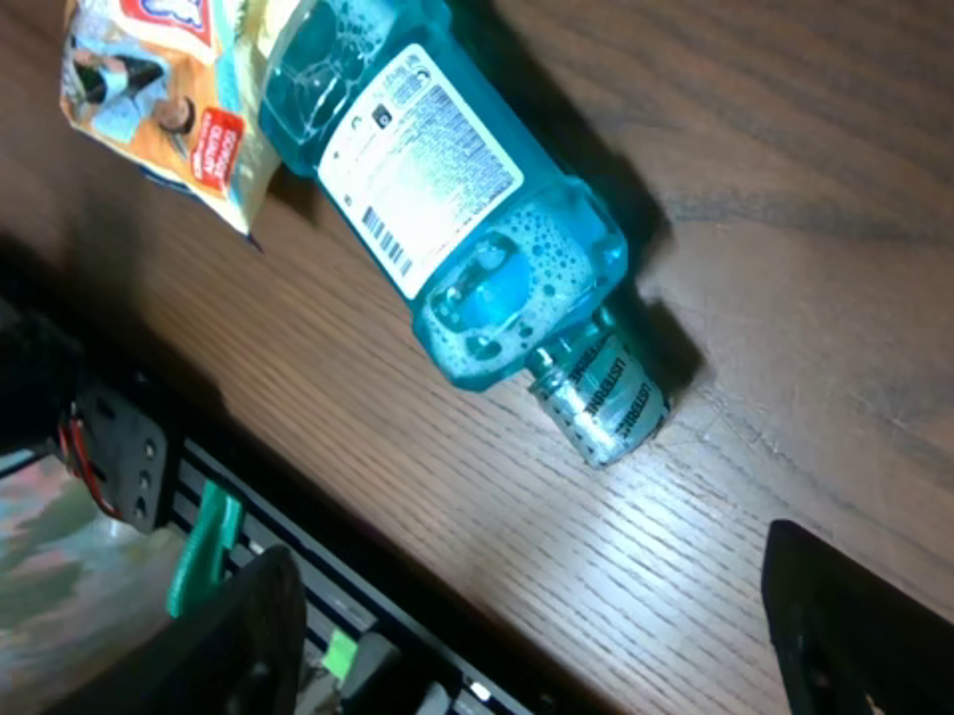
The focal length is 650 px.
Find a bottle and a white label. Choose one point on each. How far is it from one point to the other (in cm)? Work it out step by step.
Bottle: pixel (491, 237), depth: about 18.5 cm
White label: pixel (416, 171), depth: about 19.4 cm
Gap in the image plane: about 3.1 cm
Depth gap = 19.4 - 18.5 = 0.9 cm
Straight-line distance = sqrt(gap in the image plane^2 + depth gap^2) = sqrt(3.1^2 + 0.9^2) = 3.2 cm
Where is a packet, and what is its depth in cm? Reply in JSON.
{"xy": [165, 58], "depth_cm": 24.7}
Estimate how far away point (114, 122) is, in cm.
26.1
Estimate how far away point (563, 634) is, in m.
0.249
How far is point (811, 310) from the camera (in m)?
0.185
